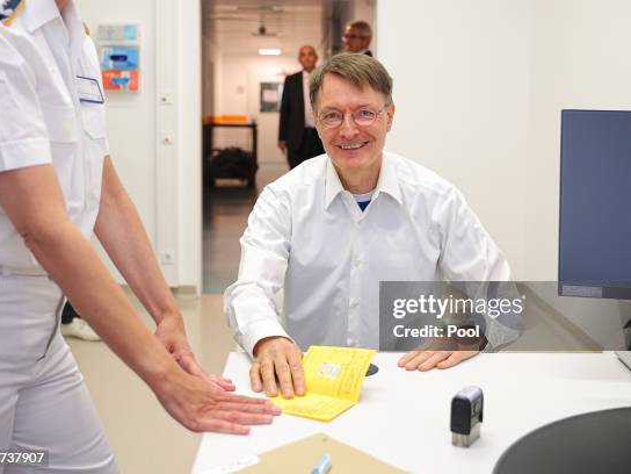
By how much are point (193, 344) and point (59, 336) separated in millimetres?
2982

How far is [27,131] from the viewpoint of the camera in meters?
1.18

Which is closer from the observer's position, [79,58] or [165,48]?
[79,58]

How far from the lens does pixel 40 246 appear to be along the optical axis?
1.22 metres

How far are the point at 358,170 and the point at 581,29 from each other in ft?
9.76

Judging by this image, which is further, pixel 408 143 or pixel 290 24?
pixel 290 24

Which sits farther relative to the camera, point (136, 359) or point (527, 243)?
point (527, 243)

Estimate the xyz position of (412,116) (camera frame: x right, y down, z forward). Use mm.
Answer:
(692, -857, 5586)

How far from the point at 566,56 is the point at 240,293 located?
363 cm

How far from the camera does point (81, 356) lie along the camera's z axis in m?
4.32

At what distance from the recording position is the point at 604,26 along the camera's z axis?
429cm

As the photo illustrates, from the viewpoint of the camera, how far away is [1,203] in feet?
3.94

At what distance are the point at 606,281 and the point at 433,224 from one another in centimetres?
70

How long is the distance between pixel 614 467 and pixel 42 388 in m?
1.02

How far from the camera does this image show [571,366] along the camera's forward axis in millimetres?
1748

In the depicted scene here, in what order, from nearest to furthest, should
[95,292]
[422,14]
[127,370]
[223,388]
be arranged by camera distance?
[95,292] < [223,388] < [127,370] < [422,14]

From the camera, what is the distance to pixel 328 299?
87.9 inches

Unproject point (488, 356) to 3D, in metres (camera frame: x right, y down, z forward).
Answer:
(0.40, 0.27, 1.80)

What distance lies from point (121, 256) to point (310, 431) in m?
0.62

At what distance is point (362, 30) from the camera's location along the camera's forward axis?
6.28 metres

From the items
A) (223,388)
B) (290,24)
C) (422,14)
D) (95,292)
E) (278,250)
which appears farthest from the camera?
(290,24)

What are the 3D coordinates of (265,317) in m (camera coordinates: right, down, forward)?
(-0.12, 0.19, 1.82)

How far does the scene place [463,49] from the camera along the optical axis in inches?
218
